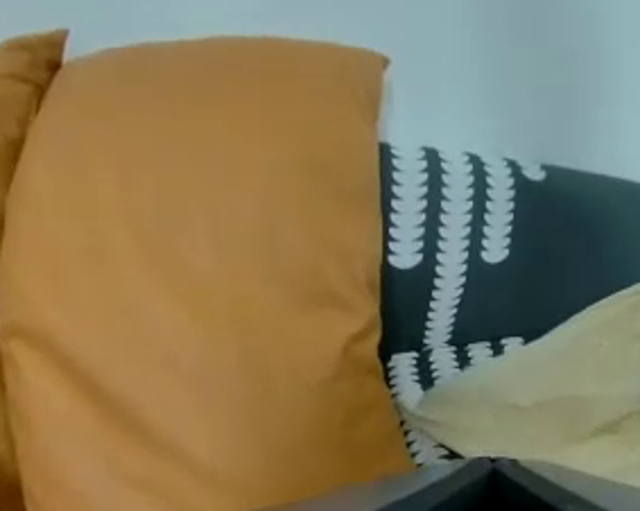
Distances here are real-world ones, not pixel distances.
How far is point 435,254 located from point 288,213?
0.232 m

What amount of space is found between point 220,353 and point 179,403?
0.045 meters

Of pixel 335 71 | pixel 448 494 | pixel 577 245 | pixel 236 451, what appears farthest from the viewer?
pixel 577 245

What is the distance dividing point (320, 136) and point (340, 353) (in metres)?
0.191

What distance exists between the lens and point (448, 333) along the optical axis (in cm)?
48.8

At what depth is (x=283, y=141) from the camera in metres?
0.311

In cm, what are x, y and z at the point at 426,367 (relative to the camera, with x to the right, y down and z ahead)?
(14.9, 16.8, 47.8)

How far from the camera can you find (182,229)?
28.1cm

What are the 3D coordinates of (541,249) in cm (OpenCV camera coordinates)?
(33.2, -1.7, 44.8)

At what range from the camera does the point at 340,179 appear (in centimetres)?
31.6

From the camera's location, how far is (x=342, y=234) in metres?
0.300

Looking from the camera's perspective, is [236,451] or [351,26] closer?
[236,451]

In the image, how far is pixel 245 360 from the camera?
0.832ft

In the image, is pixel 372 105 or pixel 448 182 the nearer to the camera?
pixel 372 105

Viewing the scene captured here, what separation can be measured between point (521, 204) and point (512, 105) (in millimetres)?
153

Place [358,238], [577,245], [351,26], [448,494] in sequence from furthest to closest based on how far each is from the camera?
[577,245] > [351,26] > [358,238] > [448,494]

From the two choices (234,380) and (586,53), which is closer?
(234,380)

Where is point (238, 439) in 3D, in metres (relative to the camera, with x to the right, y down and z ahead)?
(-0.066, 0.127, 0.242)

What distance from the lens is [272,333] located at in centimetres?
26.0

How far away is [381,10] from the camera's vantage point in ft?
1.255

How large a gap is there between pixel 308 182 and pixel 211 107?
112 mm

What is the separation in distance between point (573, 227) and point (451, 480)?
532 millimetres

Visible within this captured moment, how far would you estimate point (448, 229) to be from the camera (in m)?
0.436
